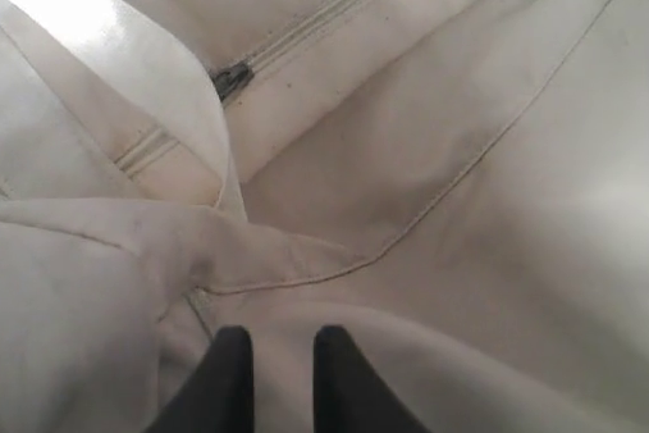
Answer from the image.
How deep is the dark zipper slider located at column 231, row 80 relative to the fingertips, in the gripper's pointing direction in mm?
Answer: Approx. 157 millimetres.
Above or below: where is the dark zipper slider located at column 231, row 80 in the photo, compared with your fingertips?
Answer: The dark zipper slider located at column 231, row 80 appears above the fingertips in the photo.
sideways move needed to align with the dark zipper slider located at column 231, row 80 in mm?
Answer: Something like 19 millimetres to the left.
